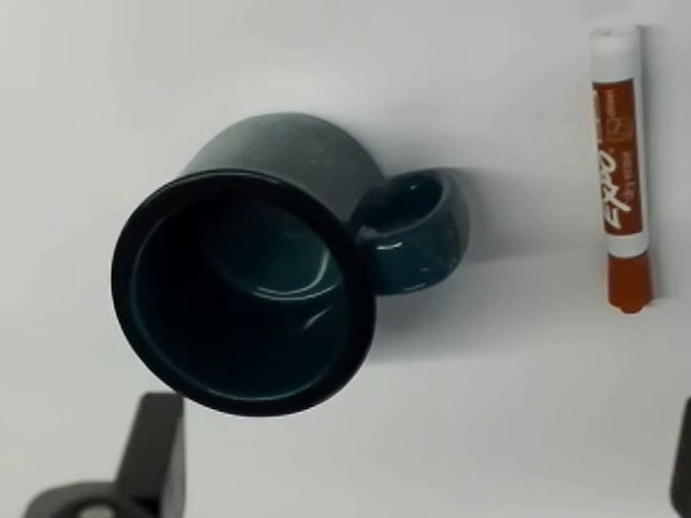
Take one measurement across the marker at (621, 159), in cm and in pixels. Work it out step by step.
Real size ~ 12.2 cm
Endpoints: (614, 27), (630, 313)
Apparent size = sqrt((630 - 614)**2 + (313 - 27)**2) = 286 px
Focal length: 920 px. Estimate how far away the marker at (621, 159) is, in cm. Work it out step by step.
Depth = focal length * real size / apparent size = 920 * 12.2 / 286 = 39.2 cm
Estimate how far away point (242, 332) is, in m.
0.400
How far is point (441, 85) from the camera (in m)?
0.382
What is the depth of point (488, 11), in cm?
36.3
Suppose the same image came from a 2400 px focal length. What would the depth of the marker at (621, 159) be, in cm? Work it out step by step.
Depth = focal length * real size / apparent size = 2400 * 12.2 / 286 = 102.4 cm
